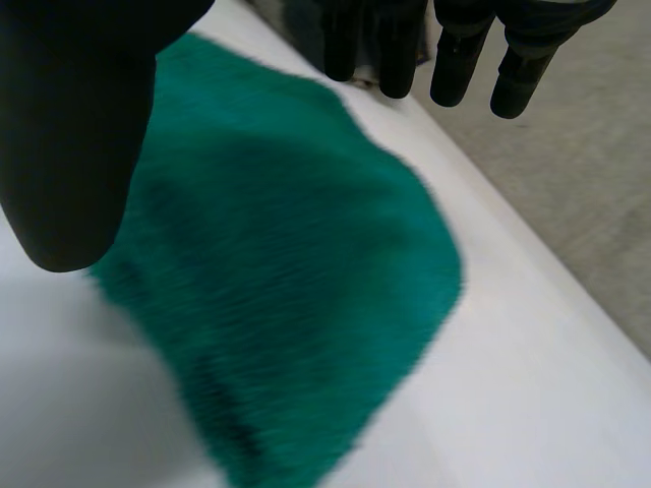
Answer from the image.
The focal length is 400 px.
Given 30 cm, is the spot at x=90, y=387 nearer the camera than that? Yes.
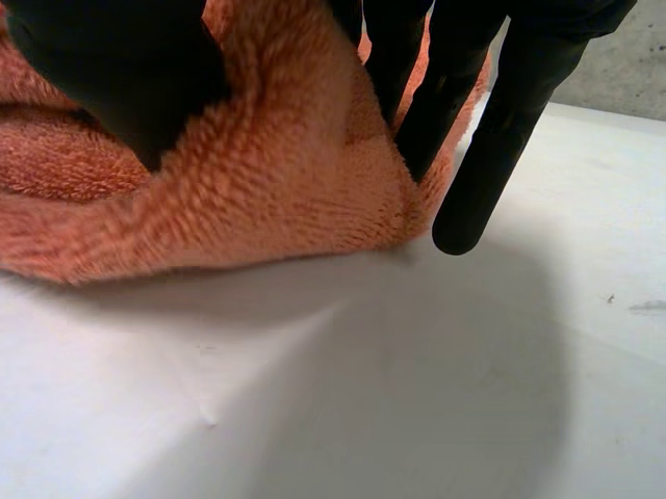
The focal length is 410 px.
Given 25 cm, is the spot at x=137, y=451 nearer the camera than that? Yes.
